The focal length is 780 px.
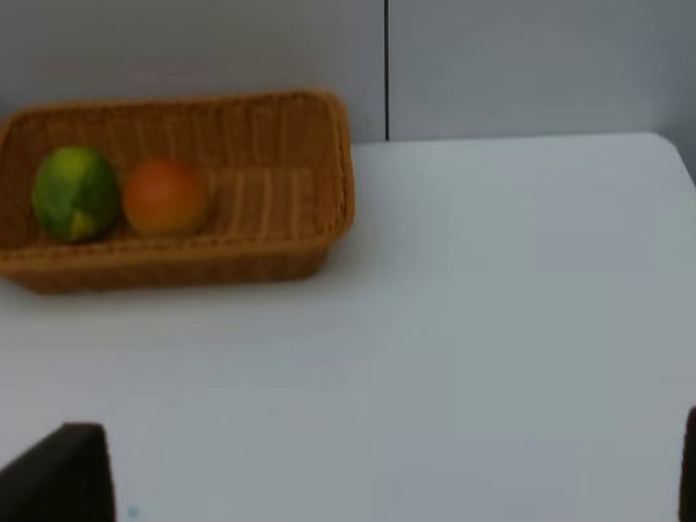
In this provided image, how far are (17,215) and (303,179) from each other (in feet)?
0.778

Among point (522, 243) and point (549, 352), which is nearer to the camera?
point (549, 352)

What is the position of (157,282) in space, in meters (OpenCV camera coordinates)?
(-0.147, 0.017, 0.610)

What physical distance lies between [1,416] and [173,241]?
162 mm

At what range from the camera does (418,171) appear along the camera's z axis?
28.05 inches

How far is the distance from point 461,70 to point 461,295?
21.8 centimetres

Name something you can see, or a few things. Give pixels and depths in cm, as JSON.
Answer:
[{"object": "tan basket", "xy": [282, 241], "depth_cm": 55.9}]

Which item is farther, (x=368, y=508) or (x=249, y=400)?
(x=249, y=400)

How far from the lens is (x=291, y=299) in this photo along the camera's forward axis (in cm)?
60.4

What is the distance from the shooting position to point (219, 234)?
25.70 inches

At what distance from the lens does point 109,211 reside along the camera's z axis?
62.5 centimetres

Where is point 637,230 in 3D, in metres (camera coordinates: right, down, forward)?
(0.241, -0.026, 0.643)

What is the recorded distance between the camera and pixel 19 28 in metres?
0.666

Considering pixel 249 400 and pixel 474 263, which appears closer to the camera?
pixel 249 400

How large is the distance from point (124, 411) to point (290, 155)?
0.938 ft

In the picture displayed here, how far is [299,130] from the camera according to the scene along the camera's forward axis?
27.78 inches

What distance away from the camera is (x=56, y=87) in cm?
70.7

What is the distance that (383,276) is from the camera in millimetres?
618
